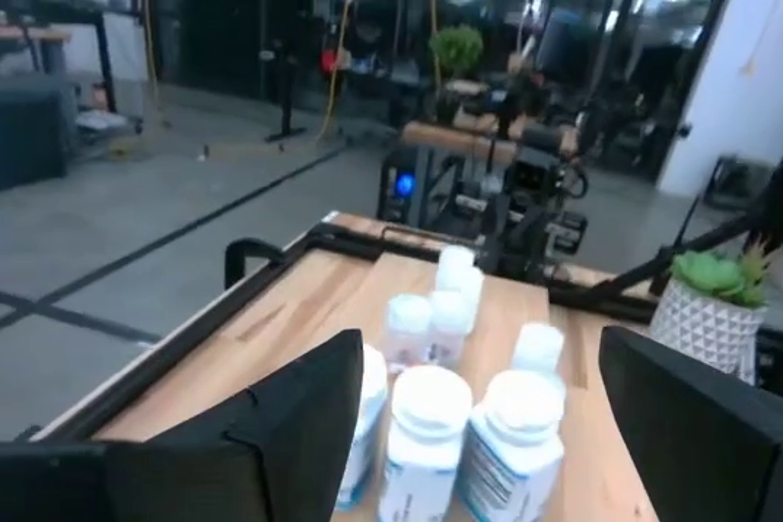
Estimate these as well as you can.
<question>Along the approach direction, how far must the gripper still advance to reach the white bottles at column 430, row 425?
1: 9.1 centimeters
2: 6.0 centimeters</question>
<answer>1: 9.1 centimeters</answer>
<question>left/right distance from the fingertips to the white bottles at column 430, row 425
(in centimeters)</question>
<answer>Left by 1.4 centimeters.</answer>
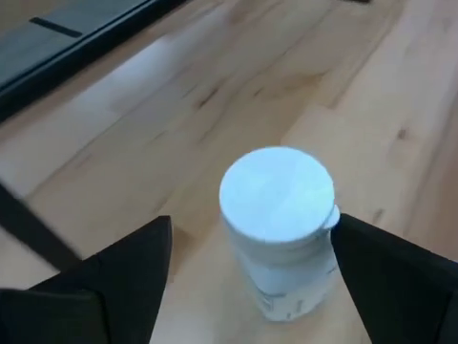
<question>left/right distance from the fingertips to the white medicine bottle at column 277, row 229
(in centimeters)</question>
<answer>Right by 0.7 centimeters.</answer>
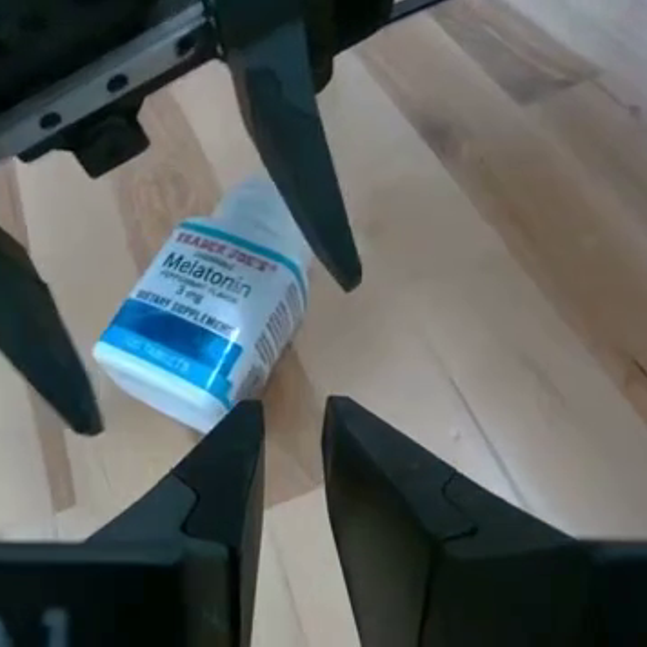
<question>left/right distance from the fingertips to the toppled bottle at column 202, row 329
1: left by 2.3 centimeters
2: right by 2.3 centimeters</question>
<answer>1: left by 2.3 centimeters</answer>
